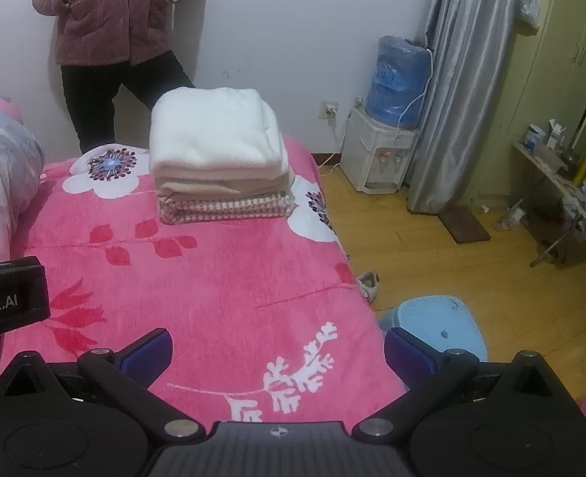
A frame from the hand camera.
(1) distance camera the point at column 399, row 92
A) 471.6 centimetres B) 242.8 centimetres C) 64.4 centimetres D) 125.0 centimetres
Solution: D) 125.0 centimetres
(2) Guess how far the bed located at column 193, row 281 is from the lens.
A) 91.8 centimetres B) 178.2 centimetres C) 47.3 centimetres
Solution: C) 47.3 centimetres
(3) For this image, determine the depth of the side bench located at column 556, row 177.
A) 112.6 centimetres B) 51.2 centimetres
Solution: A) 112.6 centimetres
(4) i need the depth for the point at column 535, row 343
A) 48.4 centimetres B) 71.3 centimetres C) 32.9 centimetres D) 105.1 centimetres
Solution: D) 105.1 centimetres
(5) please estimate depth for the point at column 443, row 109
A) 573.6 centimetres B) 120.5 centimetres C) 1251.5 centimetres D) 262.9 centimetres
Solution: B) 120.5 centimetres
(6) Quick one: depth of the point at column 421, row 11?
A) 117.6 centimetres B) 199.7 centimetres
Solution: A) 117.6 centimetres
